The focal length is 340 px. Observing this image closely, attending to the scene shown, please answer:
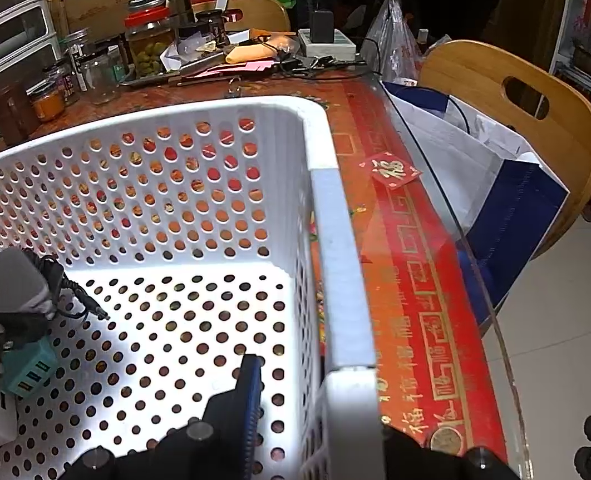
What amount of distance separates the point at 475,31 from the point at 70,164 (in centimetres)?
104.8

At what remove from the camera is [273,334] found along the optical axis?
0.660 feet

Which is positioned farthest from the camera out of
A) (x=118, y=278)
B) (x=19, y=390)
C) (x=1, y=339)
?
(x=118, y=278)

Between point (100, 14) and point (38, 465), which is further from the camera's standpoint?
point (100, 14)

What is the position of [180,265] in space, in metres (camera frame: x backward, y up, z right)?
(-0.237, -0.017, -0.083)

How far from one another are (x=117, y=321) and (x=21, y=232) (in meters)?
0.117

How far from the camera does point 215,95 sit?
49.9cm

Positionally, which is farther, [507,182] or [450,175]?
[450,175]

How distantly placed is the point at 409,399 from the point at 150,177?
205 millimetres

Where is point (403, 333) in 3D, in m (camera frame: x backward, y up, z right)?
(-0.212, -0.061, 0.072)

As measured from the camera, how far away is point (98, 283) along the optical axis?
0.757ft

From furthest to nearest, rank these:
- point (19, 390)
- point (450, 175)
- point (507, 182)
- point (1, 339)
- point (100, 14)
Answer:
point (100, 14) → point (450, 175) → point (507, 182) → point (19, 390) → point (1, 339)

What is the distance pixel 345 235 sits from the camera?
0.302 ft

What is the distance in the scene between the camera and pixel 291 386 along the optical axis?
17.7 centimetres

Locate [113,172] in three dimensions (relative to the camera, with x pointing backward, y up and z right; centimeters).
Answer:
(-18.6, 4.4, -11.0)

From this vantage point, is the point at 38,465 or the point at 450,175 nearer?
the point at 38,465

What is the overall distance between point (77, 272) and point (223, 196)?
0.148 metres

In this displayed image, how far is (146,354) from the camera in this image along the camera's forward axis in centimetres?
19.0

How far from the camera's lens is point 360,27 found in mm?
797

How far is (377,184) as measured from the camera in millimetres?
322

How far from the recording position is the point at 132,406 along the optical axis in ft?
0.543

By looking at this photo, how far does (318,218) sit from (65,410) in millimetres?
200

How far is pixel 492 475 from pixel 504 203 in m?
0.458
